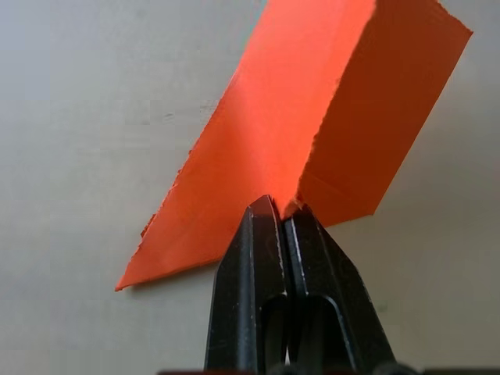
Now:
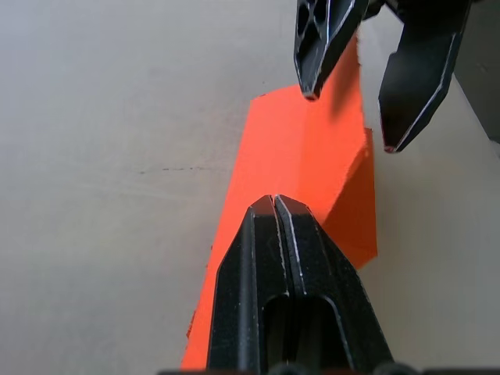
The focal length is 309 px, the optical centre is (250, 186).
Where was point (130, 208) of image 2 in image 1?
[134, 161]
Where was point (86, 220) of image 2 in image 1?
[93, 182]
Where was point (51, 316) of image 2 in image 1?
[80, 278]
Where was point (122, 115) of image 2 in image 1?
[107, 67]
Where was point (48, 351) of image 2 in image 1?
[83, 309]
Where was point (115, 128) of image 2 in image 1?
[103, 82]
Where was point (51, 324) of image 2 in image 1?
[81, 285]
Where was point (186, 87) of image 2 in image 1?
[168, 21]
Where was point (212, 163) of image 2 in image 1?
[210, 98]
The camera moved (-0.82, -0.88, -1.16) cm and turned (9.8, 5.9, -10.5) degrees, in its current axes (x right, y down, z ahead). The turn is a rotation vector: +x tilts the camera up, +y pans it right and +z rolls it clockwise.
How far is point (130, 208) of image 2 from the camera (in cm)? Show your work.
Same point in image 1: (134, 161)
Lens distortion: small
Corrected for the turn = (134, 161) rotated by (-9.8, -5.9, 10.5) degrees = (99, 189)
Disparity in x = 99 - 130 = -31 px
Pixels from centre = 99 - 250 = -151 px
Depth = (focal length × move right - pixels from centre × move ahead) / disparity = (309 × (-0.82) - (-151) × (-1.16)) / (-31) = (-253.38 - 175.16) / (-31) = -428.54 / (-31) = 13.8 cm
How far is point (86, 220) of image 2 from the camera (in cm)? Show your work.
Same point in image 1: (93, 182)
Lens distortion: small
Corrected for the turn = (93, 182) rotated by (-9.8, -5.9, 10.5) degrees = (49, 203)
Disparity in x = 49 - 86 = -37 px
Pixels from centre = 49 - 250 = -201 px
Depth = (focal length × move right - pixels from centre × move ahead) / disparity = (309 × (-0.82) - (-201) × (-1.16)) / (-37) = (-253.38 - 233.16) / (-37) = -486.54 / (-37) = 13.1 cm
